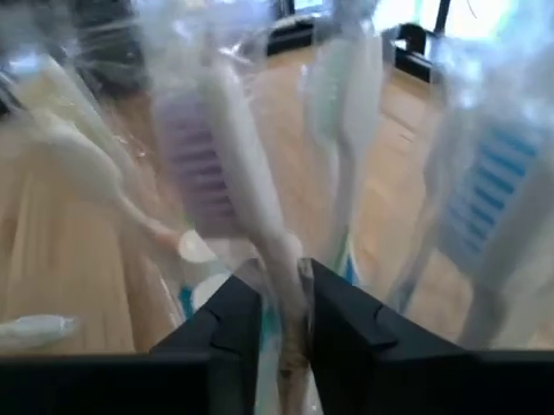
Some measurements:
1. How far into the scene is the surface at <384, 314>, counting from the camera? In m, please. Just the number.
0.072
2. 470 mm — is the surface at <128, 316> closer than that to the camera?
Yes.
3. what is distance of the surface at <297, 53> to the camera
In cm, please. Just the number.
60.1
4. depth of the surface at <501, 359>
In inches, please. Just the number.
1.4
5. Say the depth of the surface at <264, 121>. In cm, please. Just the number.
44.2
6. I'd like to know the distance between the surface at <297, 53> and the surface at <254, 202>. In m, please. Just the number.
0.575
